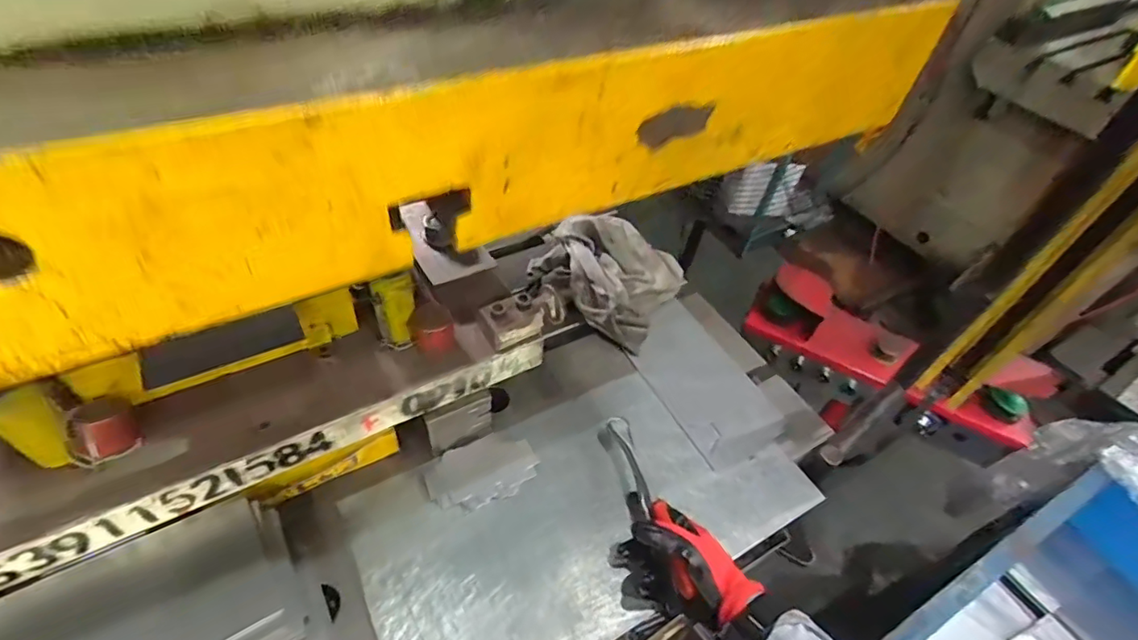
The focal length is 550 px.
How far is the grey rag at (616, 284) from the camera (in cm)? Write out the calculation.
Endpoints: (551, 233), (660, 306)
Physical size ~ 19.8 cm
Apparent size = sqrt((660 - 551)**2 + (306 - 233)**2) = 131 px
Distance from the camera = focal length * physical size / apparent size = 550 * 19.8 / 131 = 83.1 cm
